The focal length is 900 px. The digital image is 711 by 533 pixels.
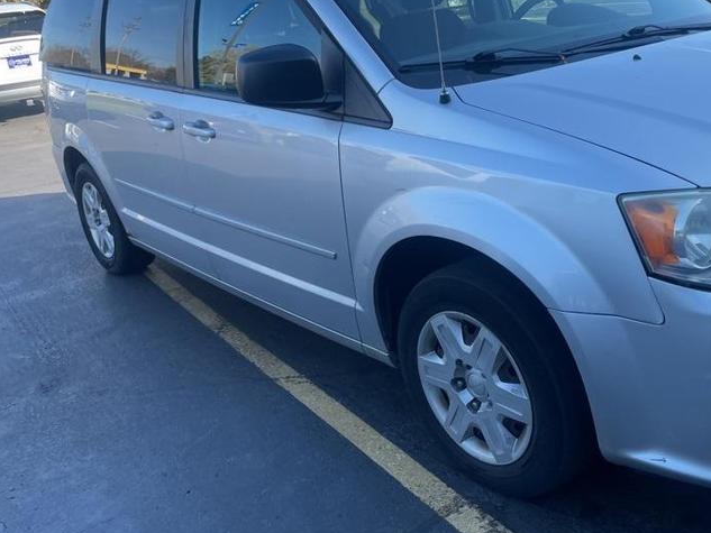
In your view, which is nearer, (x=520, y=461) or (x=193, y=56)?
(x=520, y=461)

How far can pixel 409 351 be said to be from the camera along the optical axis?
10.4 ft

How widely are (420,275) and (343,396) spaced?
0.96 metres

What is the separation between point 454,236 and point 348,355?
171 centimetres

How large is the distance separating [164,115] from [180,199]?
405 mm

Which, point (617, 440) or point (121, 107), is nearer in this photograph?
point (617, 440)

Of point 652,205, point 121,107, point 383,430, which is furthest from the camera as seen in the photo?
point 121,107

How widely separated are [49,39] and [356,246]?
3.85m

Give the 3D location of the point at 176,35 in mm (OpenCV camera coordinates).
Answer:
(-832, -1082, 4222)

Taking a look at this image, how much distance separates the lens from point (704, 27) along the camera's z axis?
11.6 ft

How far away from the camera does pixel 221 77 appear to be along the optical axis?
12.7 feet

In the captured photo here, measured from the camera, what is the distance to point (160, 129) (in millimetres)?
4321

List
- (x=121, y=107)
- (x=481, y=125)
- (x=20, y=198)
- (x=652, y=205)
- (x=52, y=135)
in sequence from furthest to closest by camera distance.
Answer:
(x=20, y=198), (x=52, y=135), (x=121, y=107), (x=481, y=125), (x=652, y=205)

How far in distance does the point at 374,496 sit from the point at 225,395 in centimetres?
115

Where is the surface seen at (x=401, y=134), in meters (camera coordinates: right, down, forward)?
(0.15, -0.43, 2.92)

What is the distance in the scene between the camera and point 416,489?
10.4 feet

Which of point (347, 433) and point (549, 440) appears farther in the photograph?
point (347, 433)

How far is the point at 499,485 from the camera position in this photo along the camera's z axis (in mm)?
3000

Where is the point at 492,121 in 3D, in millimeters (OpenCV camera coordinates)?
(412, -435, 2668)

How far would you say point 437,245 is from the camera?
2926 mm

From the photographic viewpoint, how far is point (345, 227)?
3.22 m

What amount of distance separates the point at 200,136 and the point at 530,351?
196cm

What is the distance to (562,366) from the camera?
2.59m
